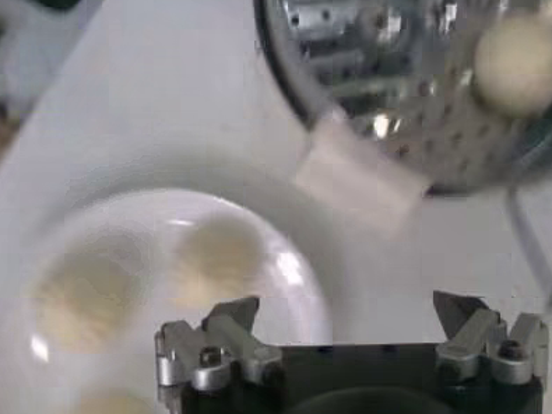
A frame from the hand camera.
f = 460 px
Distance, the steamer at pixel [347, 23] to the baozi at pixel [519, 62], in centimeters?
13.3 centimeters

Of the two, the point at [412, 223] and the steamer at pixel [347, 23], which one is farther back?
the point at [412, 223]

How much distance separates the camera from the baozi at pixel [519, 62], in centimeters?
32.1 centimeters

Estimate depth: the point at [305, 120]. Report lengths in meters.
0.327 meters

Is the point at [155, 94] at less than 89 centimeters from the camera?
yep

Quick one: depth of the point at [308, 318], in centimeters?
47.3 centimeters

